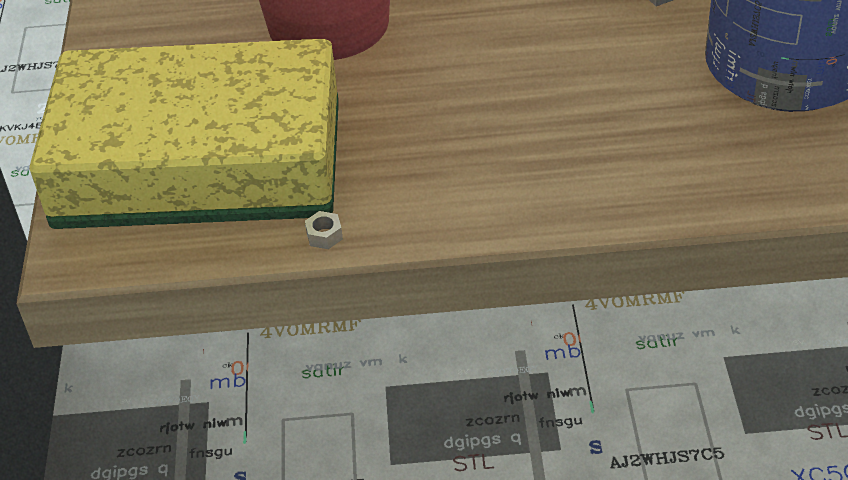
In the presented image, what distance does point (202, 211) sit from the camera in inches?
21.32

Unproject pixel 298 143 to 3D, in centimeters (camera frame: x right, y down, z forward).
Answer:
(-4.7, -3.6, 52.5)

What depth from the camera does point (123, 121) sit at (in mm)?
539

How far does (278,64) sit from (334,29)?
1.89 inches

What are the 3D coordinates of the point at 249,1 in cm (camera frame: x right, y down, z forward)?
(-8.0, -11.0, 64.5)

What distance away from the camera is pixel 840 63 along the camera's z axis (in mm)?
550

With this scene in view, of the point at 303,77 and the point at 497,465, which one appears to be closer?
the point at 303,77

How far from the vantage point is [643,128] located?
0.571 m

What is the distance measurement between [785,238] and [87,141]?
0.267 m

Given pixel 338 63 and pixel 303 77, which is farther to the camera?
pixel 338 63

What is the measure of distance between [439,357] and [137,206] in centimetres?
107.0

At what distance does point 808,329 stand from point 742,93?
1078mm

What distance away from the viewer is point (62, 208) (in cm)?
53.8

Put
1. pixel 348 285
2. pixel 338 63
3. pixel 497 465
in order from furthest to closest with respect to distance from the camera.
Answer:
1. pixel 497 465
2. pixel 338 63
3. pixel 348 285

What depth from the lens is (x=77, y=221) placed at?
1.782 ft

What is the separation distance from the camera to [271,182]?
52.9cm

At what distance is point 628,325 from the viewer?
1.608 metres

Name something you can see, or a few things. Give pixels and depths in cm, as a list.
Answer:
- sponge (189, 134): 53.2 cm
